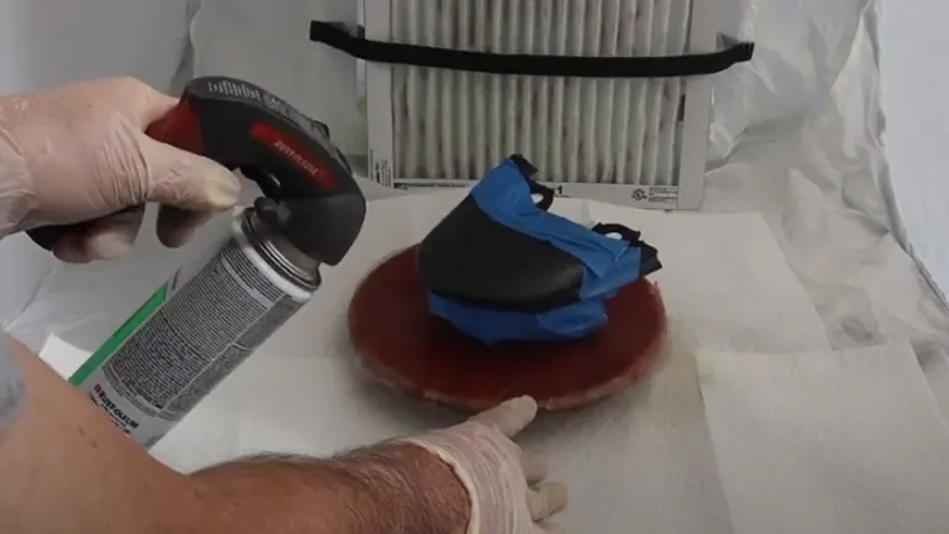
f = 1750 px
### How long is the round red wooden disc in reality?
[A] 0.3 m [B] 1.0 m [C] 0.5 m [D] 1.8 m
A

### Sanity check: how long is the black strap on filter at (525, 62) really?
[A] 0.5 m [B] 0.8 m
A

### For the round red wooden disc and the black strap on filter at (525, 62), which is farther from the camera?
[A] the black strap on filter [B] the round red wooden disc
A

